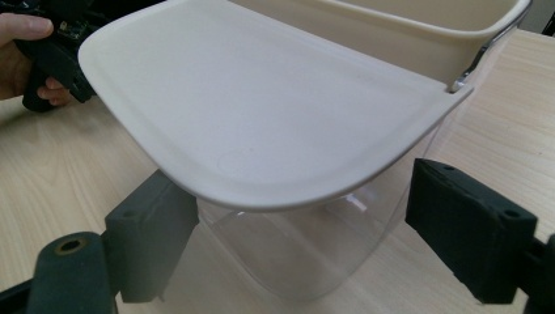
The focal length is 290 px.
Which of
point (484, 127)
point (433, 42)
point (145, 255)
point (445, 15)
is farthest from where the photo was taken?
point (484, 127)

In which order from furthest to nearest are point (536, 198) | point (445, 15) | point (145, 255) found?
point (536, 198), point (445, 15), point (145, 255)

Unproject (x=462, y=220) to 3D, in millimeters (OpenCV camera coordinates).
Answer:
(49, 17, 75)

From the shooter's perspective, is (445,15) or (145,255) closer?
(145,255)

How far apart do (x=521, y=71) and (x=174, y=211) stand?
40.0 cm

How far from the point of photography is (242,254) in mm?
192

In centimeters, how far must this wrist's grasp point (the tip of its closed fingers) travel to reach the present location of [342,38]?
6.0

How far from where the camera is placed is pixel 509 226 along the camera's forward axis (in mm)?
64

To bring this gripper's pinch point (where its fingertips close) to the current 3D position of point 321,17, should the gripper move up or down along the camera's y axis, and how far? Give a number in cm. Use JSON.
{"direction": "up", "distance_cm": 7.0}

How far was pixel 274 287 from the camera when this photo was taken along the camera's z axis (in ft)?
0.578

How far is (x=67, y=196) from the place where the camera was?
23.7 centimetres

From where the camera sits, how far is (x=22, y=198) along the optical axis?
0.239 metres

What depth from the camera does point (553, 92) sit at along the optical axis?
288 mm

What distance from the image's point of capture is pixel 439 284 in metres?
0.170

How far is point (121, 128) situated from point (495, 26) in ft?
1.016

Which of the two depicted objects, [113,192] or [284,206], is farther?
[113,192]

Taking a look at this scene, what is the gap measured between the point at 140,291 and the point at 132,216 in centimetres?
1.9

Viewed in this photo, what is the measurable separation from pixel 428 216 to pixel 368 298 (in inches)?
4.10

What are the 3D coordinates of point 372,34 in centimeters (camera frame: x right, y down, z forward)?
(3.9, -4.9, 11.5)

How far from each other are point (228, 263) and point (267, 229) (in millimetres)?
35

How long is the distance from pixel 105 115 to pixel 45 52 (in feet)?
0.262

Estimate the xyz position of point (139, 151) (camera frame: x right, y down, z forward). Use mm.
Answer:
(-131, -5, 270)

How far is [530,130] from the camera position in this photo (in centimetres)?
25.2

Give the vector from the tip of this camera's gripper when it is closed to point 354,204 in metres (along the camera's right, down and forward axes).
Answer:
(0.049, 0.029, 0.100)

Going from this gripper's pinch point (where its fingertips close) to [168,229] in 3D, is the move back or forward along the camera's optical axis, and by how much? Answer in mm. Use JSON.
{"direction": "back", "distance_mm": 36}

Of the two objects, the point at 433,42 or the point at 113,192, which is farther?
the point at 113,192

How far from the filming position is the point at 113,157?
265 millimetres
